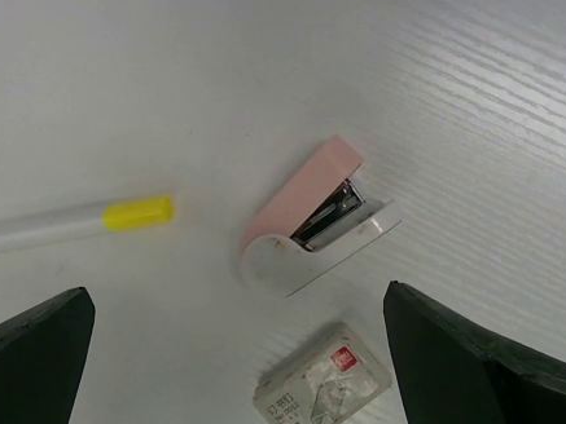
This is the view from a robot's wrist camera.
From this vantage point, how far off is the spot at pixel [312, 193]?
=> 20.2 centimeters.
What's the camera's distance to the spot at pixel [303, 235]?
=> 20.7 centimeters.
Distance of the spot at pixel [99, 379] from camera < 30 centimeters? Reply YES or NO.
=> YES.
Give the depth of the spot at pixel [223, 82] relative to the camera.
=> 22.6 centimeters.
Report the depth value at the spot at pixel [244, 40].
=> 22.4 centimeters.
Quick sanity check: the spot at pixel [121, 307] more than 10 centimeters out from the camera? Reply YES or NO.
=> YES.
